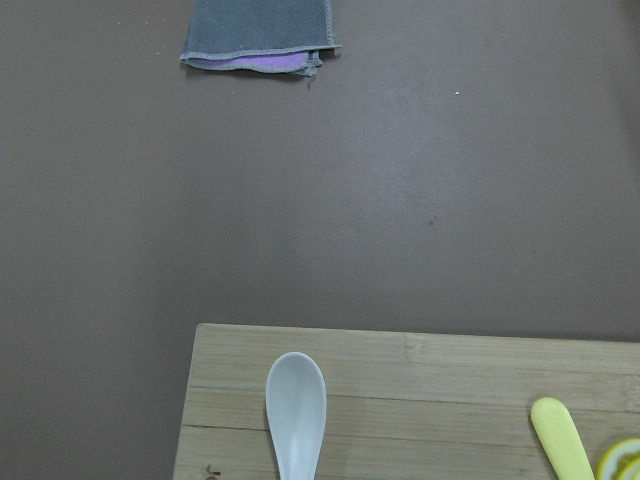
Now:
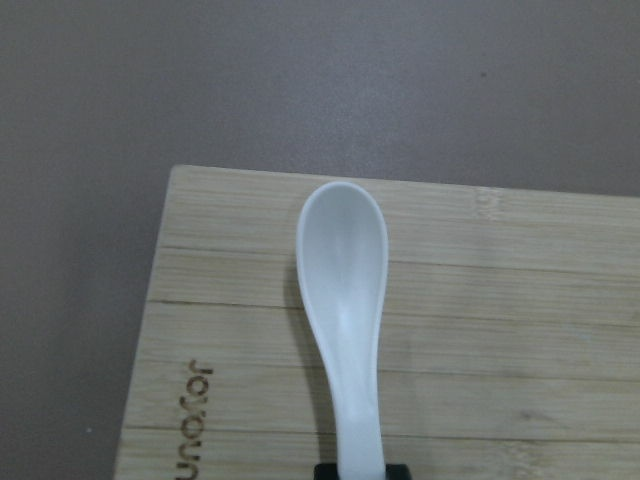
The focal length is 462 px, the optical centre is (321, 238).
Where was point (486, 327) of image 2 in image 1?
[400, 445]
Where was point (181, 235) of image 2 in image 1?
[202, 378]
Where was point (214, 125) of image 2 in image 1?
[228, 281]
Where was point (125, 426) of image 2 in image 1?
out of view
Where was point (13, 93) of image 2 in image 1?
[97, 262]
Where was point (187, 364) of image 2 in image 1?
[205, 468]
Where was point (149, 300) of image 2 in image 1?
[183, 424]
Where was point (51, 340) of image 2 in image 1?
[127, 443]
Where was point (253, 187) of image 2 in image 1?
[249, 340]
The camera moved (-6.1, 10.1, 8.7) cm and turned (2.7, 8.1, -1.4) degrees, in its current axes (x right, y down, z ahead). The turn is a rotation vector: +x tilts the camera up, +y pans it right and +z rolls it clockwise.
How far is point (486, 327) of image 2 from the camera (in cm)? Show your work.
Same point in image 1: (400, 445)
Lens distortion: small
Without the rotation = (400, 445) rotated by (-2.7, -8.1, 1.4) degrees = (330, 470)
Shift in x = 330 - 486 = -156 px
Pixels from centre = 330 - 321 = 9 px
Depth = (focal length * move right - pixels from centre * move ahead) / shift = (462 * (-6.1) - 9 * 8.7) / (-156) = (-2818.2 - 78.3) / (-156) = -2896.5 / (-156) = 18.6 cm
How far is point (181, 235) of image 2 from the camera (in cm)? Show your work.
Same point in image 1: (202, 378)
Lens distortion: small
Without the rotation = (202, 378) rotated by (-2.7, -8.1, 1.4) degrees = (123, 406)
Shift in y = 406 - 235 = 171 px
Pixels from centre = 406 - 238 = 168 px
Depth = (focal length * move down - pixels from centre * move ahead) / shift = (462 * 10.1 - 168 * 8.7) / 171 = (4666.2 - 1461.6) / 171 = 3204.6 / 171 = 18.7 cm
